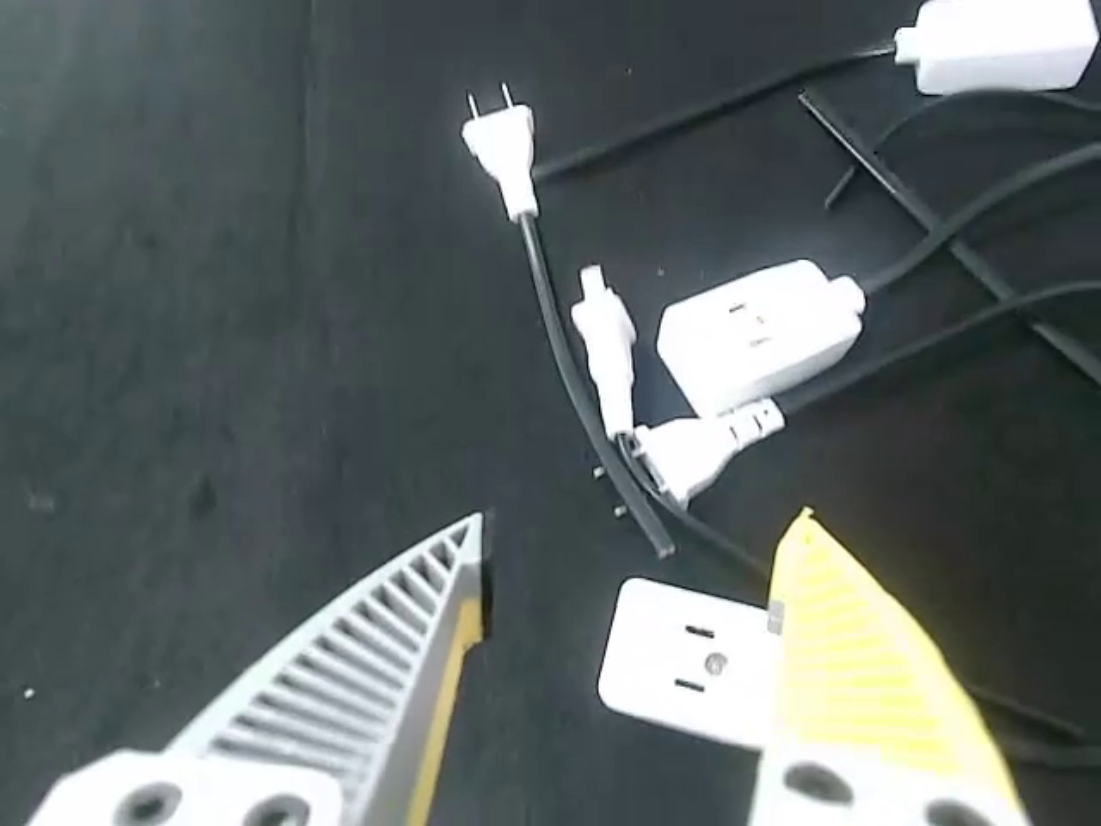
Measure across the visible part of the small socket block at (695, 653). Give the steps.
Actual size ≈ 2.9 cm
Endpoints: (677, 728), (710, 596)
Apparent size = √((710 - 677)² + (728 - 596)²) = 136 px
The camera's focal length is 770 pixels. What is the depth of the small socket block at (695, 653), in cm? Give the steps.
Distance = focal length × actual size / apparent size = 770 × 2.9 / 136 = 16.4 cm
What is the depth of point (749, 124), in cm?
25.7
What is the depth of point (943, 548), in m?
0.191
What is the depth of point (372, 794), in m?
0.077
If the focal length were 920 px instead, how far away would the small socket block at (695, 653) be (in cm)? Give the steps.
Distance = focal length × actual size / apparent size = 920 × 2.9 / 136 = 19.6 cm
